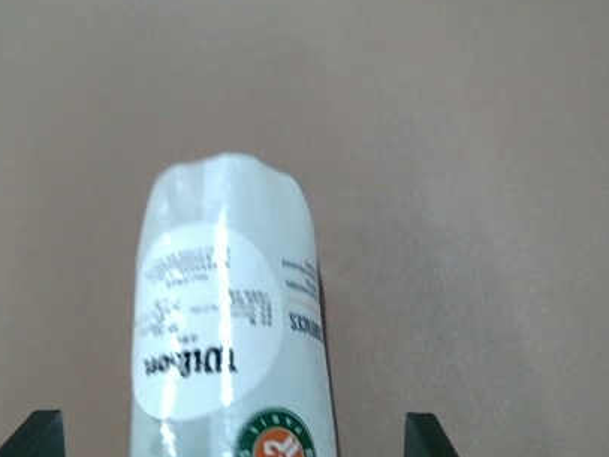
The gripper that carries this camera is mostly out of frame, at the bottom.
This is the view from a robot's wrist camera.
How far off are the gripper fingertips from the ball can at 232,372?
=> 0.025 m.
